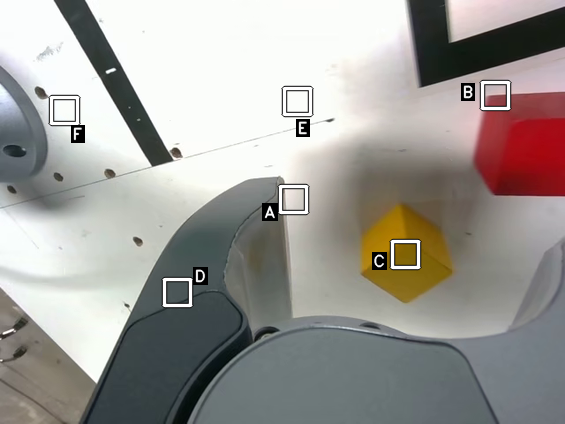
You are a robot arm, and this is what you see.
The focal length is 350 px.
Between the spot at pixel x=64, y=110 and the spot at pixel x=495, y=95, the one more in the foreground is the spot at pixel x=495, y=95.
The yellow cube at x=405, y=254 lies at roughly 20.5 centimetres from the camera.
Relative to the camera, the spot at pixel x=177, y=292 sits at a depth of 7.8 centimetres.
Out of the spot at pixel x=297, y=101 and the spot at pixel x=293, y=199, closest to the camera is the spot at pixel x=297, y=101.
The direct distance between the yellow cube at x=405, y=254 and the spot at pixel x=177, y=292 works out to 16.1 centimetres.
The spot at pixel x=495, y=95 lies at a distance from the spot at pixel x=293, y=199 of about 13.5 centimetres.
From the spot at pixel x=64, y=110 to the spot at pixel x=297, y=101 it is 16.9 centimetres.
